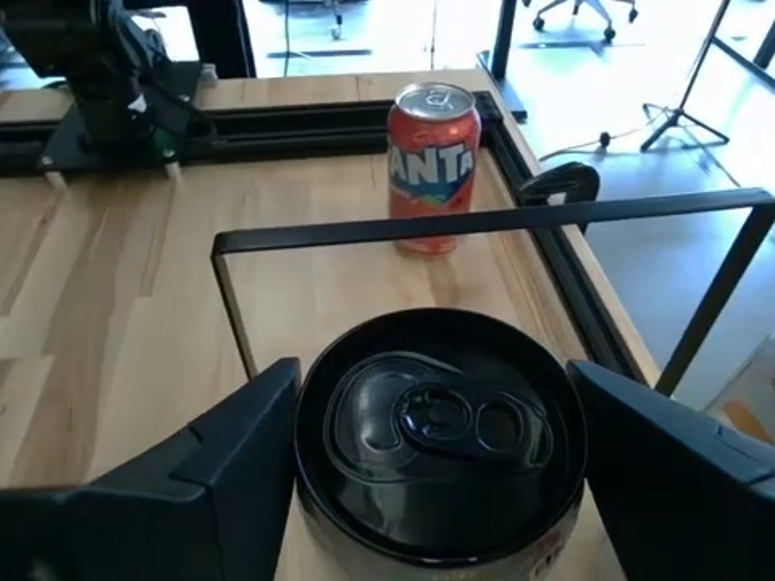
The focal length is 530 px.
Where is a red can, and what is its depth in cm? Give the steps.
Location: (431, 118)
Edges: (390, 150), (477, 148)
Span in pixels = √((477 - 390)² + (150 - 148)²) = 87 px
Real span ≈ 6.1 cm
Depth = focal length × real span / span in pixels = 530 × 6.1 / 87 = 37.2 cm
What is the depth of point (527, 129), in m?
2.266
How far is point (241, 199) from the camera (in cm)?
47.9
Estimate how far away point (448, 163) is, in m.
0.360
